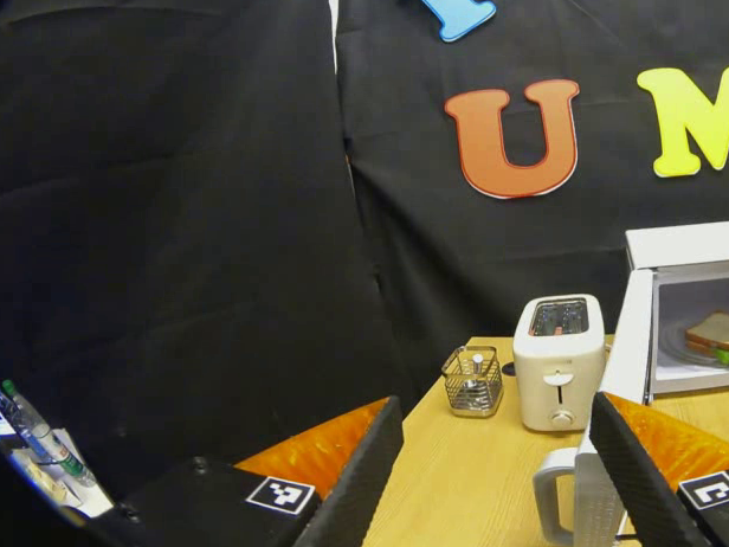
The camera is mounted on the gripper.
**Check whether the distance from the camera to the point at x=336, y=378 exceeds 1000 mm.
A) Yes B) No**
B

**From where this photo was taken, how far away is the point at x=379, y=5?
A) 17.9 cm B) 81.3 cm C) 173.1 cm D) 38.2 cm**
B

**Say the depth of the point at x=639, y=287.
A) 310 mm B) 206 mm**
A

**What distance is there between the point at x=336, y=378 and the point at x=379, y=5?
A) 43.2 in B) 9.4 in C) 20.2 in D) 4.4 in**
A

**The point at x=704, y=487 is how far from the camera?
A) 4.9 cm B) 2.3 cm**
A

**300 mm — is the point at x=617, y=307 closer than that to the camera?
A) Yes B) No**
B

